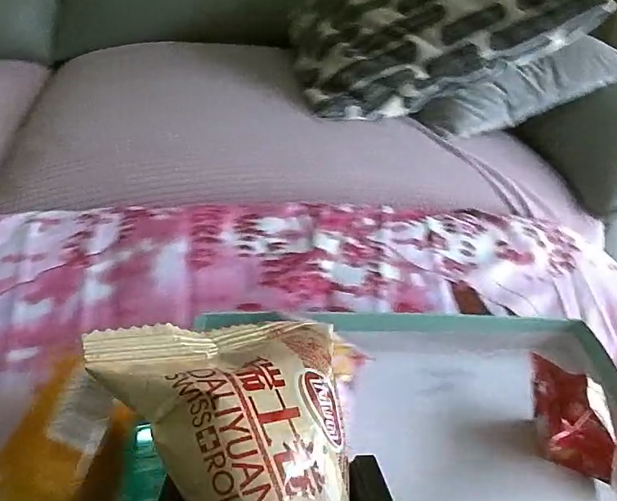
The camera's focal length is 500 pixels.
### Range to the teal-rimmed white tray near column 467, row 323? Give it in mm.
The teal-rimmed white tray near column 467, row 323 has a depth from the camera of 325 millimetres.

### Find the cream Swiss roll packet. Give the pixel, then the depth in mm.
column 263, row 433, 90 millimetres

